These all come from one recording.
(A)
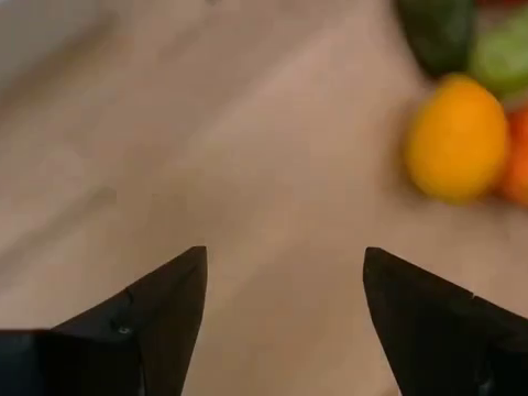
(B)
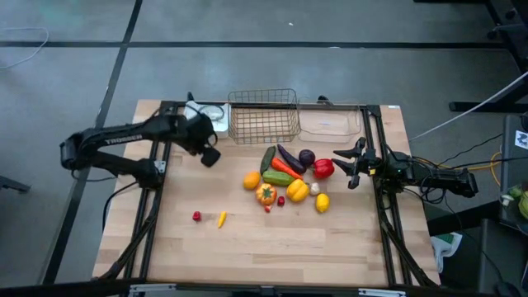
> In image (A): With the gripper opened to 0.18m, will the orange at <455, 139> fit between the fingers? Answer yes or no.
Yes
